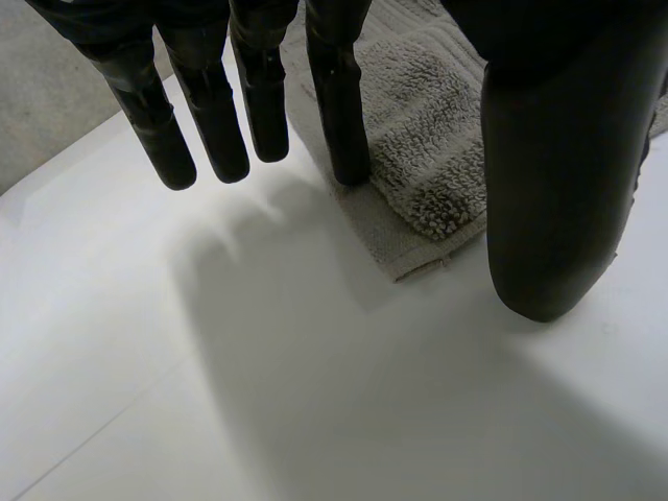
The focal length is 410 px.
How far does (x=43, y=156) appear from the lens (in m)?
0.544

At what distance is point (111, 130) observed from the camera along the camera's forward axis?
52.0cm

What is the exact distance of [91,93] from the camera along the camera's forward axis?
1.779ft

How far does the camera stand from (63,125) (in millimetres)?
542

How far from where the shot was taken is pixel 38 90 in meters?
0.514
